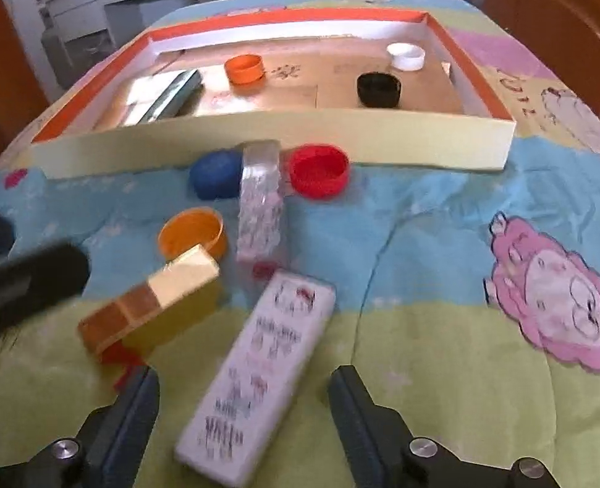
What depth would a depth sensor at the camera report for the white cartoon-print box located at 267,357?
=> The camera is 12.0 centimeters from the white cartoon-print box located at 267,357.
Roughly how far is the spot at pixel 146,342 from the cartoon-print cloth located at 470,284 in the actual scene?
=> My estimate is 13.2 centimeters.
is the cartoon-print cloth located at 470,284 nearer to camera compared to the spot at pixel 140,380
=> nope
